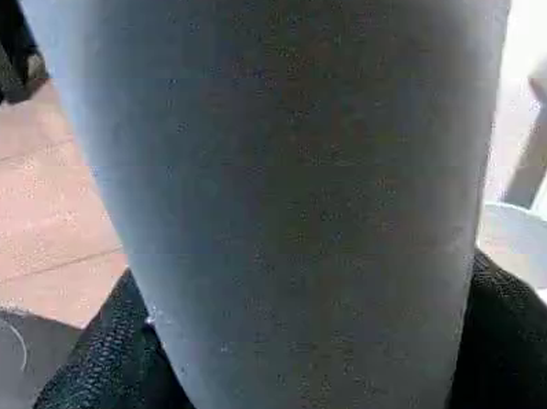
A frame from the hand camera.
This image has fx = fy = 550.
<question>So how far away from us is the surface at [123, 310] in this picture? Use a full sentence.</question>
<answer>The distance from the camera to the surface at [123, 310] comes out to 7.9 cm.</answer>
<question>How far is the tube @ [293, 155] from where the picture was taken? Tell me briefly.</question>
<answer>The tube @ [293, 155] is at a depth of 5.2 cm.</answer>
<question>Report the point-to-point distance between the surface at [331, 34] and the tube @ [293, 155]. Use a full sentence.</question>
<answer>The Euclidean distance from the surface at [331, 34] to the tube @ [293, 155] measures 1.2 cm.</answer>
<question>What's the distance to the surface at [331, 34] from the camera position? Use a full sentence.</question>
<answer>The camera sees the surface at [331, 34] at a depth of 4.7 cm.</answer>
